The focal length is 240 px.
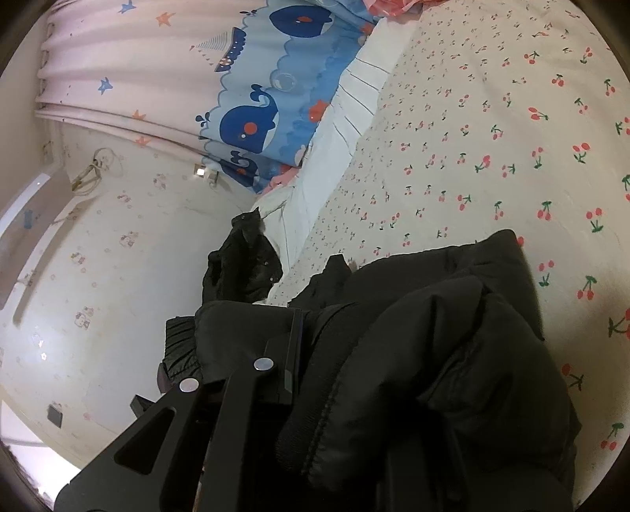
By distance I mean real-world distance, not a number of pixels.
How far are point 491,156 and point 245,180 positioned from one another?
43.64 inches

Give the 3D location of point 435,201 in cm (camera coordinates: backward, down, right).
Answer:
(-21.0, -5.3, 11.8)

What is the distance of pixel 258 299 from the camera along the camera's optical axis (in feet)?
2.893

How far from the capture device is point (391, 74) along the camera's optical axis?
0.390 m

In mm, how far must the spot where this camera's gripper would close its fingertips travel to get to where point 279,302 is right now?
606

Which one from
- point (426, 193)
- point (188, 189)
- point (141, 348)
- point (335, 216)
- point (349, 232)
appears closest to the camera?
point (426, 193)

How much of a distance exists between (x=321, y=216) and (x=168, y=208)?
1148 mm

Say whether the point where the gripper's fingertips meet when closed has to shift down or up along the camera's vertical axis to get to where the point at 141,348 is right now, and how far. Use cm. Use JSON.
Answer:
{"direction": "down", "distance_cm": 38.0}

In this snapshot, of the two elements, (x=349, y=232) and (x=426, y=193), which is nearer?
(x=426, y=193)

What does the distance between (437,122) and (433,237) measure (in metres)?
0.148

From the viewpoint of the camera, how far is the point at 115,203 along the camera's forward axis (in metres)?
1.135

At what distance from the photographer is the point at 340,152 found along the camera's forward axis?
0.588 meters

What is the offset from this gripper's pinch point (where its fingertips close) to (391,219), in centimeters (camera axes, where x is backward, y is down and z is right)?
(-16.0, -8.3, 9.6)

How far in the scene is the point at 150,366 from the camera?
2.691 ft

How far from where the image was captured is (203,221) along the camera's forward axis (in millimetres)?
1363

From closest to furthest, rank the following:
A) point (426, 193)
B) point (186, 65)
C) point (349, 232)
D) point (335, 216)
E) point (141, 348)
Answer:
point (426, 193)
point (349, 232)
point (335, 216)
point (186, 65)
point (141, 348)

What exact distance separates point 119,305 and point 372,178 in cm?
122.0

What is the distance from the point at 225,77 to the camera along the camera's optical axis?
0.714 meters

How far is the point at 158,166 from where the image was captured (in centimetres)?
114.3

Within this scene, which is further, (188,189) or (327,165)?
(188,189)

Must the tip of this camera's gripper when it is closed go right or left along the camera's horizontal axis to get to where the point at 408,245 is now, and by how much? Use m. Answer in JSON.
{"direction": "right", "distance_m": 0.098}

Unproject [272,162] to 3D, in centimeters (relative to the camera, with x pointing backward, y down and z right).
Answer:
(-106.0, -43.2, -18.9)

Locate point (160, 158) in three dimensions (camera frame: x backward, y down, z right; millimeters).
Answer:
(-1103, -557, -865)

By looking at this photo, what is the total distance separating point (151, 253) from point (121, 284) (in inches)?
9.63

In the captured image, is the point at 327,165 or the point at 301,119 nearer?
the point at 327,165

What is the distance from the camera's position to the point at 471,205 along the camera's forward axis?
160 millimetres

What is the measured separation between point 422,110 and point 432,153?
93mm
